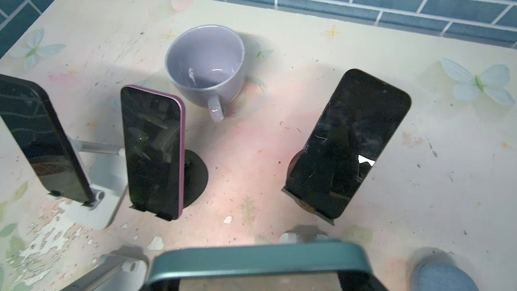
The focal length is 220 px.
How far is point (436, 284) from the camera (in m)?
0.239
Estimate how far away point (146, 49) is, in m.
0.444
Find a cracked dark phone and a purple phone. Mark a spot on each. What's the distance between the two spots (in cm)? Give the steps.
Cracked dark phone: at (366, 110), depth ~ 23.1 cm
Purple phone: at (153, 110), depth ~ 22.6 cm
Gap in the image plane ~ 22.1 cm
Depth gap = 23.1 - 22.6 = 0.5 cm
Straight-line distance = sqrt(gap in the image plane**2 + depth gap**2) = sqrt(22.1**2 + 0.5**2) = 22.1 cm
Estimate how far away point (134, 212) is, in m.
0.316
